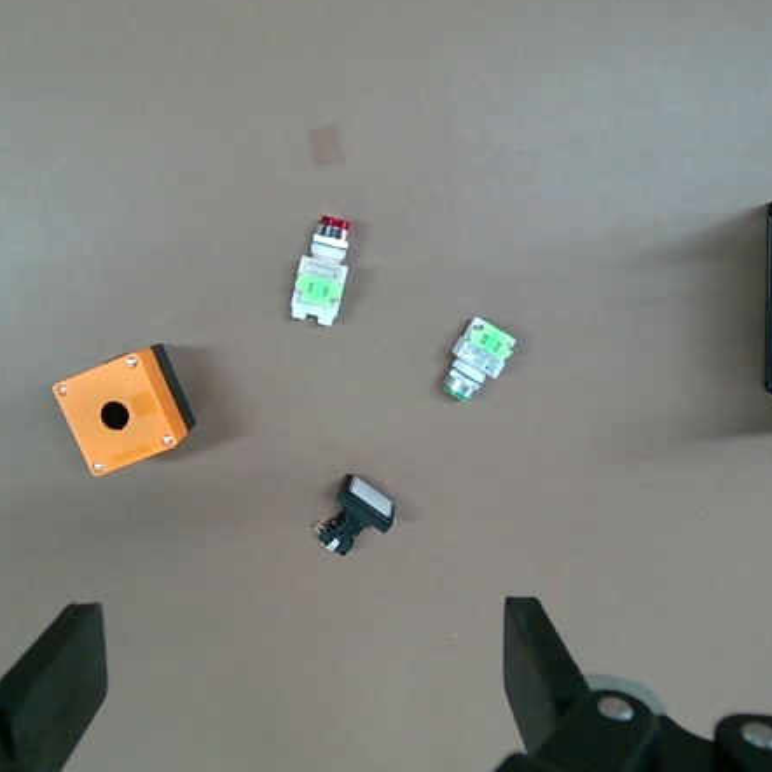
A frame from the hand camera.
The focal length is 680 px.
The breadth of the orange box at <126, 409> is about nine centimetres.
The image puts the orange box at <126, 409> at a depth of fifty-two centimetres.
